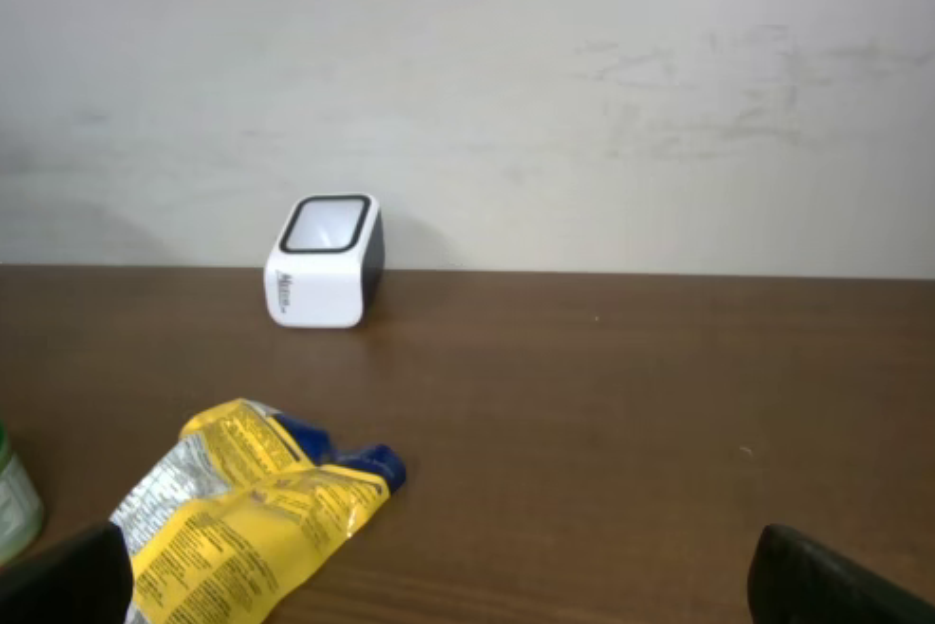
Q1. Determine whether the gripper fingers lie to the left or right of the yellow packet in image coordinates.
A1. Right

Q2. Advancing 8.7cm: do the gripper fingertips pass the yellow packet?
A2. No

